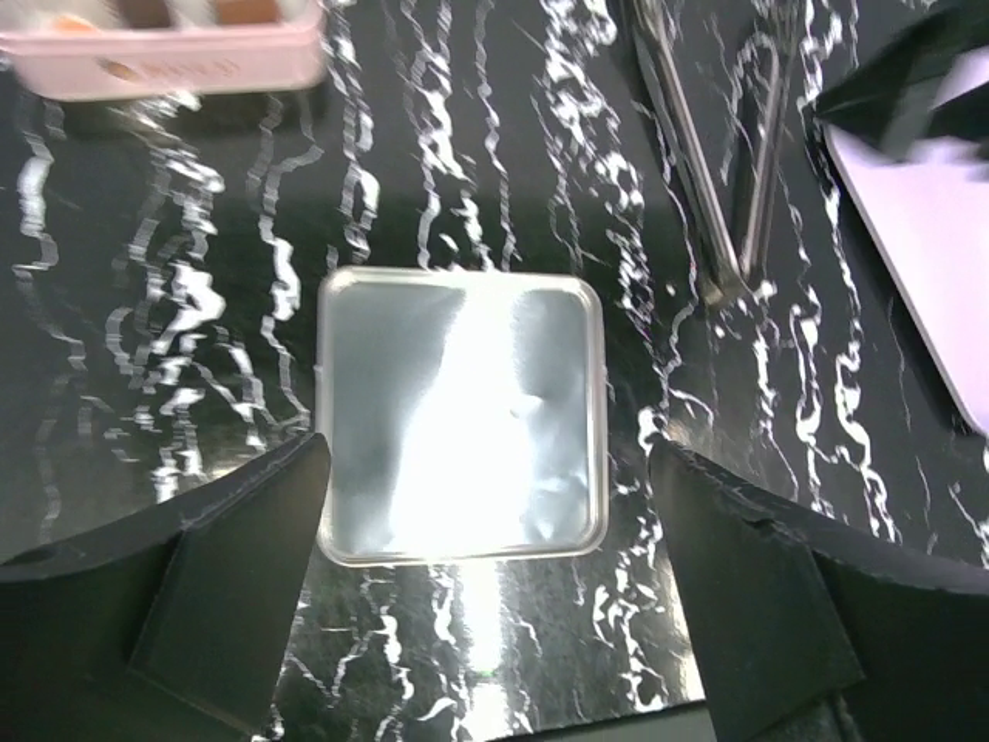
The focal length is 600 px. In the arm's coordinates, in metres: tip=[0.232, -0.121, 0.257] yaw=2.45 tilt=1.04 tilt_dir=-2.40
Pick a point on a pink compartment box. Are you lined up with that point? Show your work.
Pink compartment box: at (108, 65)
Going straight down, the gripper lands at: (404, 464)
Error right in the picture ≈ -0.181 m
Error up in the picture ≈ 0.225 m
Picture right, in the arm's axes = (cos(yaw), sin(yaw)) = (cos(2.45), sin(2.45)) = (-0.770, 0.638)
Picture up, in the arm's axes = (-sin(yaw), cos(yaw)) = (-0.638, -0.770)
Move = error right × picture right + error up × picture up = -0.181 × (-0.770, 0.638) + 0.225 × (-0.638, -0.770) = (-0.004, -0.289) m
New position = tip + move = (0.232, -0.121) + (-0.004, -0.289) = (0.228, -0.410) m
Length of the move = √((-0.004)² + (-0.289)²) = 0.289 m
Lined up (within 0.02 m)? 0.289 ≥ 0.02, so no
